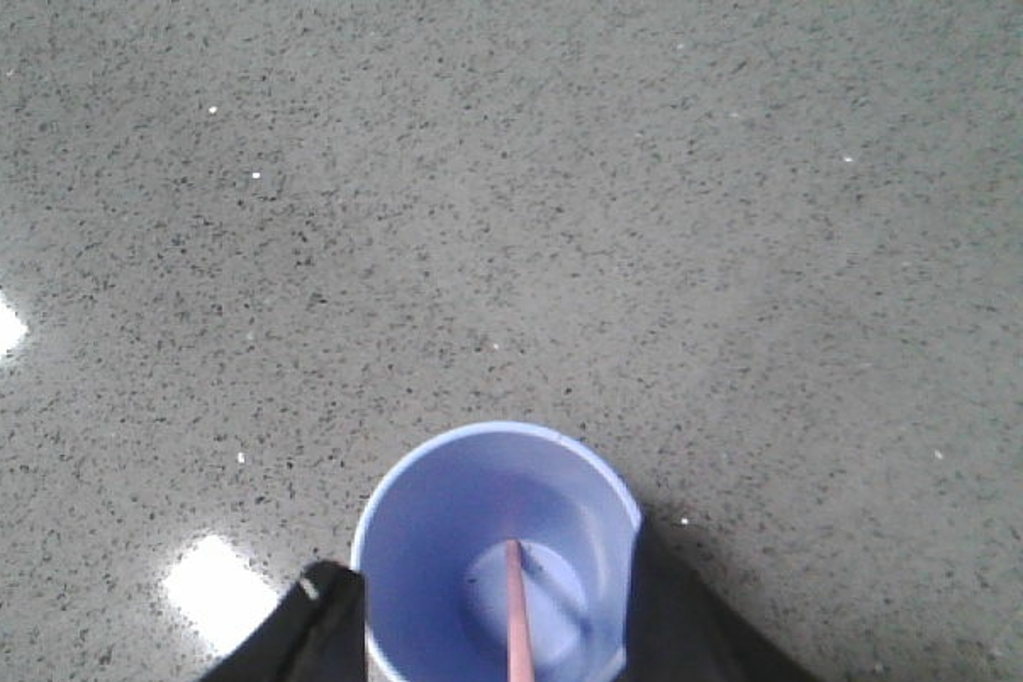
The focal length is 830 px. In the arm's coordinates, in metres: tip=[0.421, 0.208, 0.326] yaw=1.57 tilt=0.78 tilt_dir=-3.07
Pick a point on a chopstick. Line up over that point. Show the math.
Chopstick: at (518, 664)
Going straight down, the gripper lands at: (526, 676)
Offset right in the picture: about -0.003 m
Offset up in the picture: about 0.004 m
Picture right, in the arm's axes = (cos(yaw), sin(yaw)) = (cos(1.57), sin(1.57)) = (0.001, 1.000)
Picture up, in the arm's axes = (-sin(yaw), cos(yaw)) = (-1.000, 0.001)
Move = offset right * picture right + offset up * picture up = -0.003 * (0.001, 1.000) + 0.004 * (-1.000, 0.001) = (-0.004, -0.003) m
New position = tip + move = (0.421, 0.208) + (-0.004, -0.003) = (0.417, 0.205) m
Length of the move = sqrt((-0.004)^2 + (-0.003)^2) = 0.005 m
Lined up before moving (within 0.02 m)? 0.005 < 0.02, so yes
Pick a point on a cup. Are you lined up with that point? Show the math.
Cup: at (431, 613)
Going straight down, the gripper lands at: (526, 676)
Offset right in the picture: about -0.033 m
Offset up in the picture: about 0.026 m
Picture right, in the arm's axes = (cos(yaw), sin(yaw)) = (cos(1.57), sin(1.57)) = (0.001, 1.000)
Picture up, in the arm's axes = (-sin(yaw), cos(yaw)) = (-1.000, 0.001)
Move = offset right * picture right + offset up * picture up = -0.033 * (0.001, 1.000) + 0.026 * (-1.000, 0.001) = (-0.026, -0.033) m
New position = tip + move = (0.421, 0.208) + (-0.026, -0.033) = (0.395, 0.175) m
Length of the move = sqrt((-0.026)^2 + (-0.033)^2) = 0.042 m
Lined up (within 0.02 m)? 0.042 >= 0.02, so no
